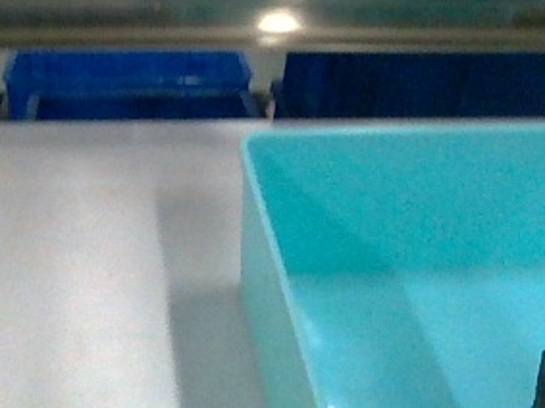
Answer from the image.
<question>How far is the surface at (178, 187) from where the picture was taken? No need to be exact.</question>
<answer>Roughly 20 inches.</answer>
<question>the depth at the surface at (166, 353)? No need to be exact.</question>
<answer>Roughly 16 inches.</answer>
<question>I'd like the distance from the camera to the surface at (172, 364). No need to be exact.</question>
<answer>Roughly 15 inches.</answer>
